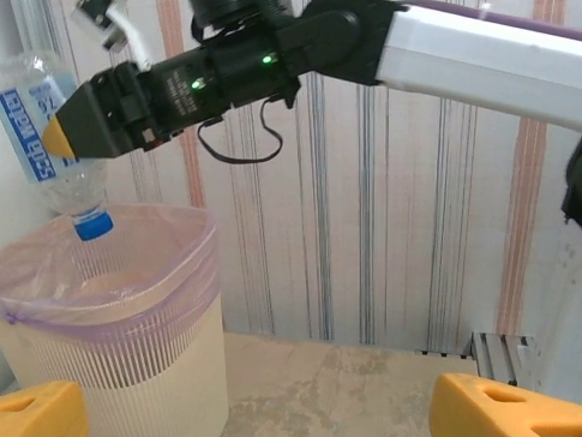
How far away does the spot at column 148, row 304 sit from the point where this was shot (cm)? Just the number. 42.9
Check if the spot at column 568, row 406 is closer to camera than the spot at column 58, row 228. yes
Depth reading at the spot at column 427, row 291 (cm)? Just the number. 80.4
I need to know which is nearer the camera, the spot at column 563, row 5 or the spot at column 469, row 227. spot at column 563, row 5
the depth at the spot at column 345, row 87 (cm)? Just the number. 70.6
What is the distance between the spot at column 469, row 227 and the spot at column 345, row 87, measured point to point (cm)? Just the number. 28.8
